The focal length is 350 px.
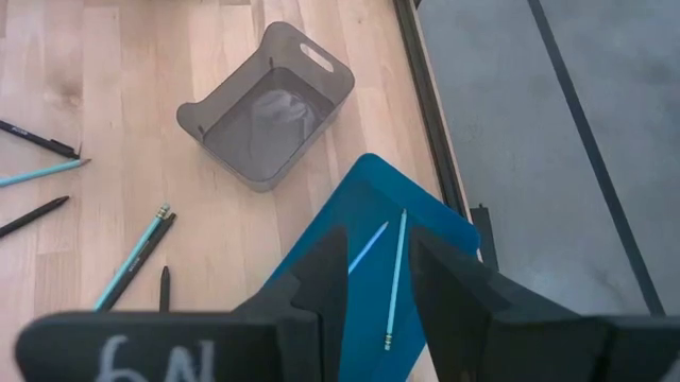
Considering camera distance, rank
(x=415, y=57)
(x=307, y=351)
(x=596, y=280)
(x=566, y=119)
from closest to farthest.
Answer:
(x=307, y=351), (x=415, y=57), (x=596, y=280), (x=566, y=119)

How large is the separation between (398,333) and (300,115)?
333 mm

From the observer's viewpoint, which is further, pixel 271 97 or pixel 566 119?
pixel 566 119

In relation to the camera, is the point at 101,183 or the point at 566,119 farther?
the point at 566,119

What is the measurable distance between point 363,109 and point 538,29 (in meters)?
1.875

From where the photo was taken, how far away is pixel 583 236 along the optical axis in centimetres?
158.1

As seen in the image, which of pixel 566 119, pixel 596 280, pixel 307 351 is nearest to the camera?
pixel 307 351

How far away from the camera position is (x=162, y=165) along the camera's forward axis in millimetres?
455

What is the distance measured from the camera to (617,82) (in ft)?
6.149

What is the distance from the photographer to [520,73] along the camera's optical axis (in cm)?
176.2

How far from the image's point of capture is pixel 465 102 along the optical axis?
164.7cm

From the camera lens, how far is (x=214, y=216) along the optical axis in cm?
44.9

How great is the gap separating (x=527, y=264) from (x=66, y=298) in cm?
159.5

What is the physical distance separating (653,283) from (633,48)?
1.340m

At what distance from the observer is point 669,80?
76.86 inches

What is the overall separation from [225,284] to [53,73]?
372 millimetres

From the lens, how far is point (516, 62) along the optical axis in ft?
5.834

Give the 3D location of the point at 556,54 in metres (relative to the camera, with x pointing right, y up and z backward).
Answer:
(1.190, 0.739, -1.844)

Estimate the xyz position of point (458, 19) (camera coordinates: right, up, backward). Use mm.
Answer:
(634, 896, -1781)

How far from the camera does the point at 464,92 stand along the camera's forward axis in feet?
5.450

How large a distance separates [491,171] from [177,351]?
1.701 m

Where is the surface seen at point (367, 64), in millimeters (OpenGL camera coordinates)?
(47, 203, -549)

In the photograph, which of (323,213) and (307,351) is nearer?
(307,351)
